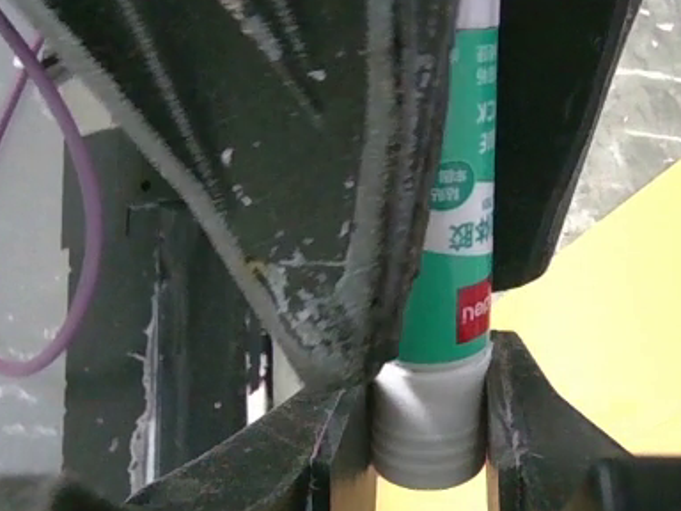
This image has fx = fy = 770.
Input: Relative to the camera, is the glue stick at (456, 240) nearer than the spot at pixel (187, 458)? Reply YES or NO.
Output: YES
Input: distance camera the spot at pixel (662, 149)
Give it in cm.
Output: 34.2
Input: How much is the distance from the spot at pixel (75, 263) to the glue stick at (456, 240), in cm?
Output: 38.5
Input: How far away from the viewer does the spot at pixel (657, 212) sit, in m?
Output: 0.335
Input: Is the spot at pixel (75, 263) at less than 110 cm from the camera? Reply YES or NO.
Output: YES
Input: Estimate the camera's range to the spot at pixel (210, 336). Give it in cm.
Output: 41.5
